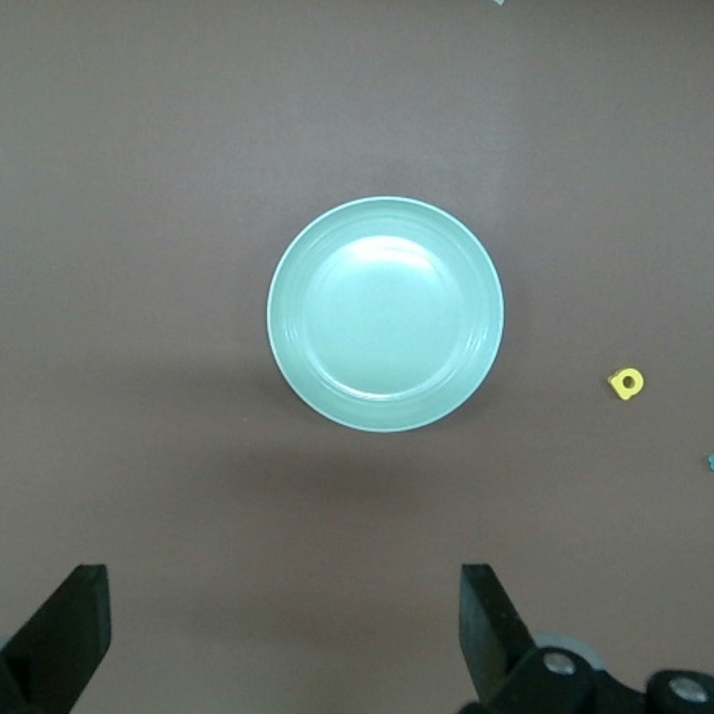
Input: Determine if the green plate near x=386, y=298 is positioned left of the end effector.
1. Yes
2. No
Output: 2. No
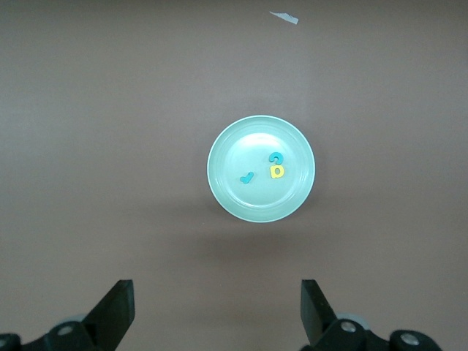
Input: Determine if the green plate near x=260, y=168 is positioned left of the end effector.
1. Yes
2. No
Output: 2. No
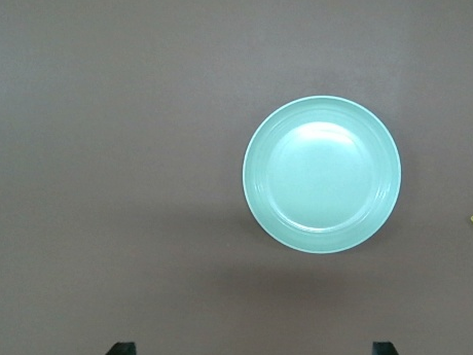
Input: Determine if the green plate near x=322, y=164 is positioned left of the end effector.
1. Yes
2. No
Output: 2. No
